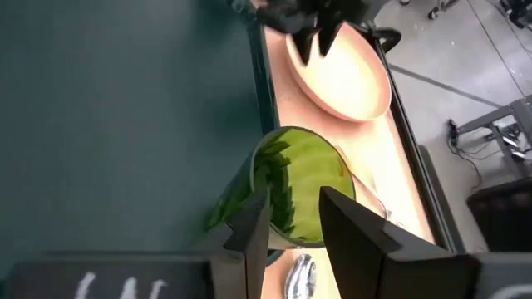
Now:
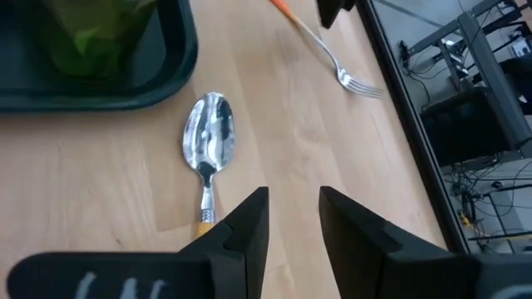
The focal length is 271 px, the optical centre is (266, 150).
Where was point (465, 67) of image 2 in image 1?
[520, 151]
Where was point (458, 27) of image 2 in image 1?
[511, 113]
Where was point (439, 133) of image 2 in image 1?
[491, 219]
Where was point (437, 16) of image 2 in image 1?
[489, 94]
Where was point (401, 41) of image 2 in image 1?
[450, 120]
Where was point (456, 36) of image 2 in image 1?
[510, 120]
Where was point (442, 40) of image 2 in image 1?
[494, 122]
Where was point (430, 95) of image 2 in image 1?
[481, 175]
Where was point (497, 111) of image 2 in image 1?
out of view
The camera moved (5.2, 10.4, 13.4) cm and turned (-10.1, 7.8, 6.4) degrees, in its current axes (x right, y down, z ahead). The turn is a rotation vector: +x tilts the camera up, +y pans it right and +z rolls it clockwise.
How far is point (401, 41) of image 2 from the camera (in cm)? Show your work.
Same point in image 1: (450, 120)
Lens distortion: small
Without the rotation = (450, 120) rotated by (10.1, -7.8, -6.4) degrees = (400, 57)
Shift in y = 57 - 41 = 16 px
Pixels from centre = 57 - 150 = -93 px
Depth = (focal length * move down - pixels from centre * move ahead) / shift = (271 * 10.4 - (-93) * 13.4) / 16 = (2818.4 - (-1246.2)) / 16 = 4064.6 / 16 = 254.0 cm
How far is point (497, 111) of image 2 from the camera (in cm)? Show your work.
Same point in image 1: out of view, so can't triangulate
Estimated depth: about 179.0 cm
